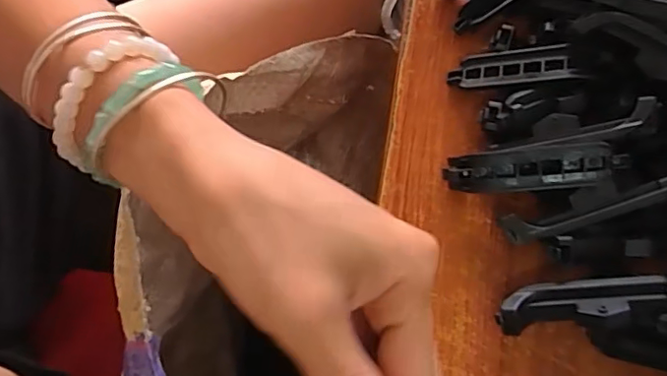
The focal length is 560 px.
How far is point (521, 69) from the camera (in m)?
0.27
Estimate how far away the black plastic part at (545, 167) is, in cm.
24.9
